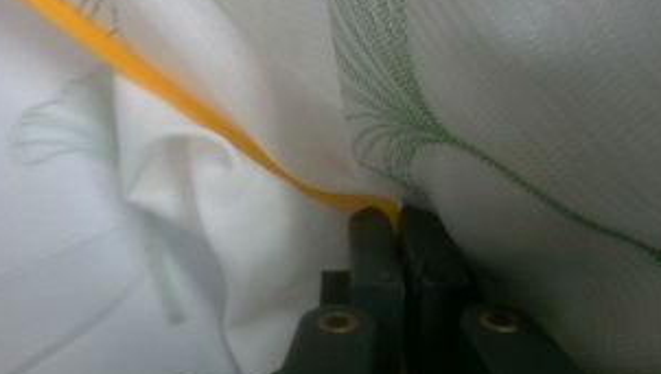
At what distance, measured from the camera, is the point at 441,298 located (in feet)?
0.249

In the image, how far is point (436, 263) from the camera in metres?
0.082

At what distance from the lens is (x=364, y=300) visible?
0.078 metres

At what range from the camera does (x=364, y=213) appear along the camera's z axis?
0.113 metres

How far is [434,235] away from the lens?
0.093m

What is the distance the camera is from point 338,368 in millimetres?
60

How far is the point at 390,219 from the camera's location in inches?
4.49
